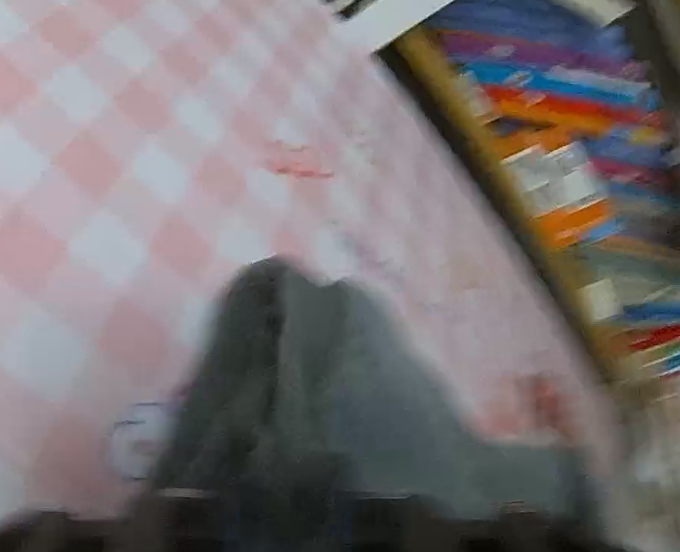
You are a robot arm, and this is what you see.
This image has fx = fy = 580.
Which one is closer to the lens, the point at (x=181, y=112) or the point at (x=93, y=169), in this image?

Should be the point at (x=93, y=169).

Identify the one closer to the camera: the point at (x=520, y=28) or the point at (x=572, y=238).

The point at (x=520, y=28) is the nearer one.

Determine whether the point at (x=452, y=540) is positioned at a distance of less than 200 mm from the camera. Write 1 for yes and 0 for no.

1

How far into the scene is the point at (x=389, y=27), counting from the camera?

The depth is 506 mm.

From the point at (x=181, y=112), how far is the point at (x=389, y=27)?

The distance is about 309 mm.

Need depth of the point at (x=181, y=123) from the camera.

Its depth is about 264 mm.

